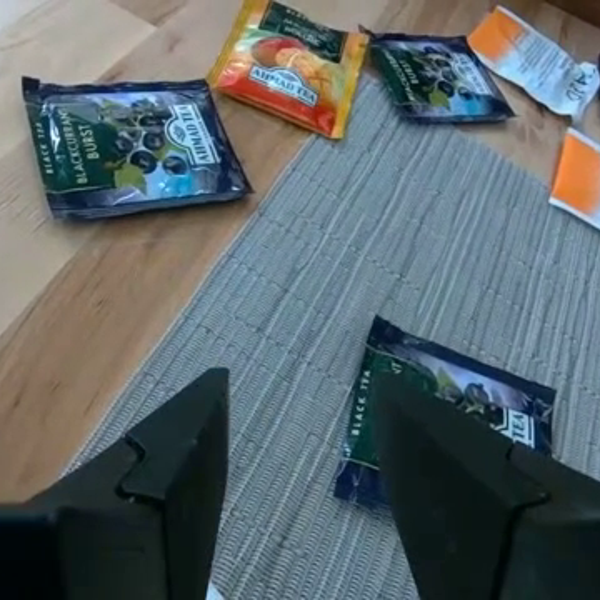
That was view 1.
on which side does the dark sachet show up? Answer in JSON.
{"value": "left"}
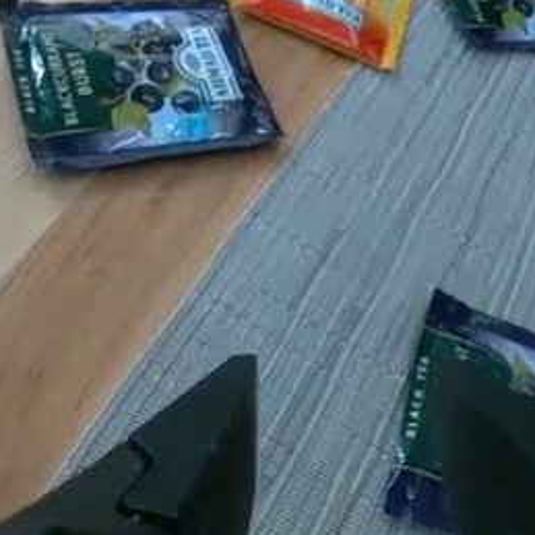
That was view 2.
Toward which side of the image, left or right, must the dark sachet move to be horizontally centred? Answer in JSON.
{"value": "right"}
